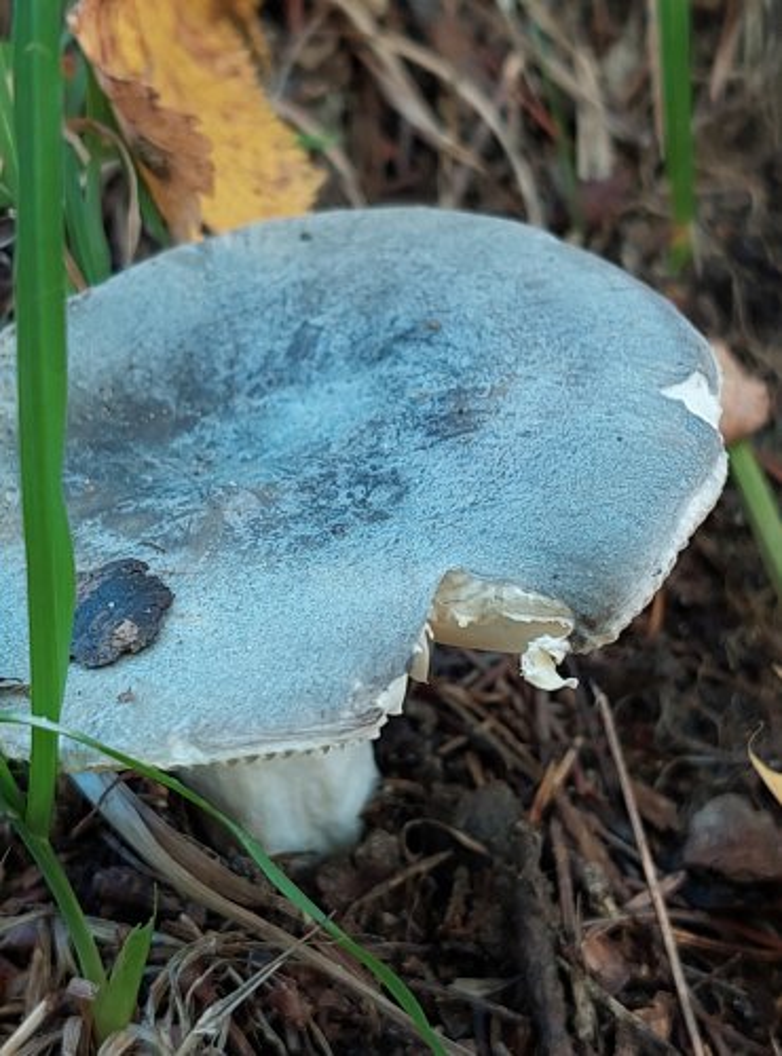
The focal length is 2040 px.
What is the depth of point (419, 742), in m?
0.275
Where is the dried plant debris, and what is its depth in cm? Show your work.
Position in the image: (117, 611)
Edges: (79, 662), (146, 567)
Span in pixels = sqrt((146 - 79)**2 + (662 - 567)**2) = 116 px
Physical span ~ 1.2 cm
Depth = focal length * physical span / span in pixels = 2040 * 1.2 / 116 = 21.1 cm
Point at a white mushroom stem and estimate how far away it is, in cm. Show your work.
Position in the image: (299, 790)
Edges: (220, 809), (377, 769)
Span in pixels = sqrt((377 - 220)**2 + (809 - 769)**2) = 162 px
Physical span ~ 2.0 cm
Depth = focal length * physical span / span in pixels = 2040 * 2.0 / 162 = 25.2 cm
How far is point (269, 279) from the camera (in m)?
0.262
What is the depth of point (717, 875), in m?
0.263
